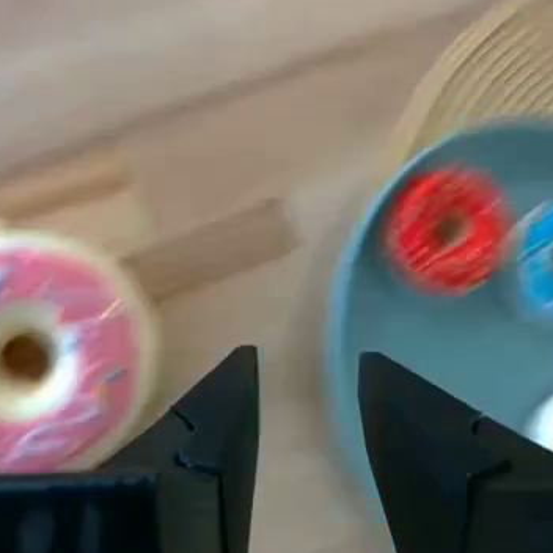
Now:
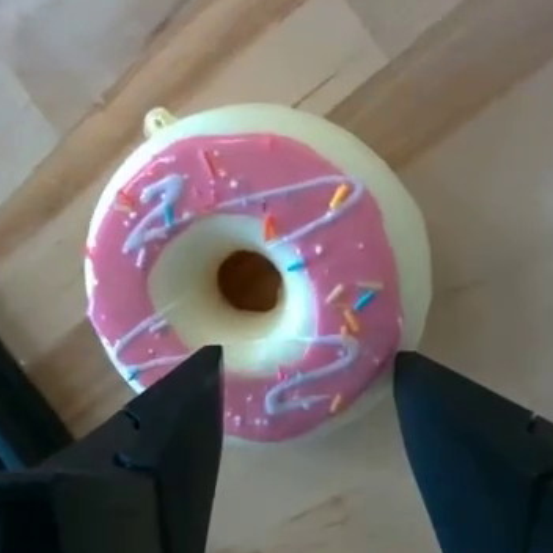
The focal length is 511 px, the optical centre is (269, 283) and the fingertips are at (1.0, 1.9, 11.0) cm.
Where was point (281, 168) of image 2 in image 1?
[82, 282]
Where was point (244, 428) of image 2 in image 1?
out of view
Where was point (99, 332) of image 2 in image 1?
out of view
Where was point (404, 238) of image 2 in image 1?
[144, 341]
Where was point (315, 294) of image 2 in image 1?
[81, 366]
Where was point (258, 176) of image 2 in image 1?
[64, 282]
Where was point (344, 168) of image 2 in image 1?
[119, 293]
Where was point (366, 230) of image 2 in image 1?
[123, 330]
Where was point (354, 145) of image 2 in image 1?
[131, 282]
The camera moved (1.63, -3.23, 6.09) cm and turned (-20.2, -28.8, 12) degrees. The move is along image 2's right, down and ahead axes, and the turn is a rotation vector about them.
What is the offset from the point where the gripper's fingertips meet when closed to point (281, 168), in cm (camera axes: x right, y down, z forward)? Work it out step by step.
Match in image 1: (82, 282)
Lens distortion: small
Corrected for the turn = (82, 282) rotated by (20.2, 28.8, -12) degrees = (329, 109)
Disparity in y = 109 - 168 = -59 px
Pixels from centre = 109 - 283 = -174 px
Depth = (focal length * move down - pixels from centre * move ahead) / disparity = (511 * (-3.23) - (-174) * 6.09) / (-59) = (-1650.53 - (-1059.66)) / (-59) = -590.87 / (-59) = 10.0 cm
Right of the camera = (x - centre x) * depth / focal length = (281 - 269) * 10.0 / 511 = 0.2 cm
Down from the camera = (y - centre y) * depth / focal length = (168 - 283) * 10.0 / 511 = -2.3 cm
Offset = (right, down, depth) - fingertips = (0.2, -2.3, 10.0) - (1.0, 1.9, 11.0) = (-0.8, -4.2, -1.0) cm
Would the fingertips close on that exact spot? no
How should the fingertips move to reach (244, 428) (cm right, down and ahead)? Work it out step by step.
Match in image 1: out of view, so can't triangulate
Estimated depth ~ 11.7 cm
Right of the camera = (x - centre x) * depth / focal length = (244 - 269) * 11.7 / 511 = -0.6 cm
Down from the camera = (y - centre y) * depth / focal length = (428 - 283) * 11.7 / 511 = 3.3 cm
Offset = (right, down, depth) - fingertips = (-0.6, 3.3, 11.7) - (1.0, 1.9, 11.0) = (-1.6, 1.4, 0.7) cm
Would the fingertips close on that exact spot? maybe
